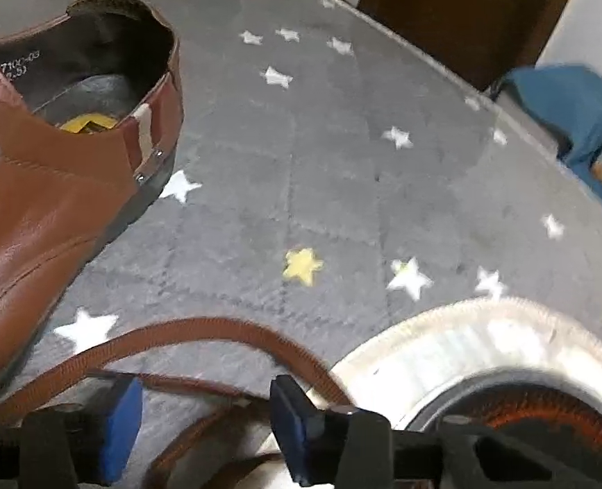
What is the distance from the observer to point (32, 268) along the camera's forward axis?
0.150 m

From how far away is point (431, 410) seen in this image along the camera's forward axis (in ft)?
0.727

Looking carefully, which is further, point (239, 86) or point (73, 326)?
point (239, 86)

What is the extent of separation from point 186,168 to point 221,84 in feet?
0.337

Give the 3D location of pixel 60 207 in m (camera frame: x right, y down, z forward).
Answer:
(-0.079, -0.013, 0.158)

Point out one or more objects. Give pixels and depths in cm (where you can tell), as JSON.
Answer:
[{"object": "round burner plate", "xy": [573, 406], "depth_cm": 25.4}, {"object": "brown lace", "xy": [205, 336]}]

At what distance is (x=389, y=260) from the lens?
0.901ft

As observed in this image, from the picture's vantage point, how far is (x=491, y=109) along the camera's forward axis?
48.8cm

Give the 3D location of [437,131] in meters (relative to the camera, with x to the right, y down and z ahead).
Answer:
(0.112, -0.090, 0.401)

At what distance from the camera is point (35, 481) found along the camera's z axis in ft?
0.209

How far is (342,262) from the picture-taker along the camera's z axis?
0.261 metres

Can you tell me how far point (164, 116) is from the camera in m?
0.205

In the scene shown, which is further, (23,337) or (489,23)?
(489,23)

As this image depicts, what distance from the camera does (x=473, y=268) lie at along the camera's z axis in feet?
0.971

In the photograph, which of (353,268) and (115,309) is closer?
(115,309)

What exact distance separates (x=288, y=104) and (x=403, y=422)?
23.0 cm

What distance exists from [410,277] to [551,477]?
20.1cm

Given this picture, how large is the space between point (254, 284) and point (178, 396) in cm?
6.7
